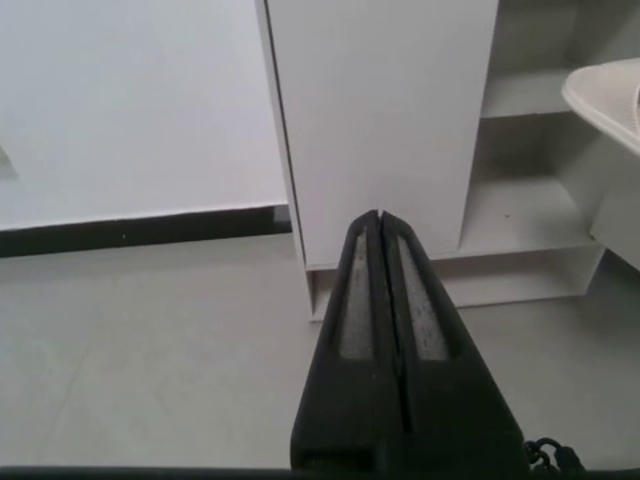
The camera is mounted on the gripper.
> From the camera, how far is the spot at (240,439)? Round it. Tell me briefly.
It's about 0.59 metres away.
> What's the spatial distance between the spot at (275,46) and the spot at (23,156)? Round it. Tell me briefly.
Estimated: 0.57 metres.
> Say whether the spot at (275,46) is located less than 0.19 metres from the camera that shot this. Write 1 for yes and 0 for no.
0
> Quick one: the spot at (23,208) nearer the lens than the spot at (615,388)? Write 1 for yes and 0 for no.
0
> From the spot at (23,208), how far is the spot at (615,388)? Round it. Tell me briefly.
Roughly 1.04 metres.
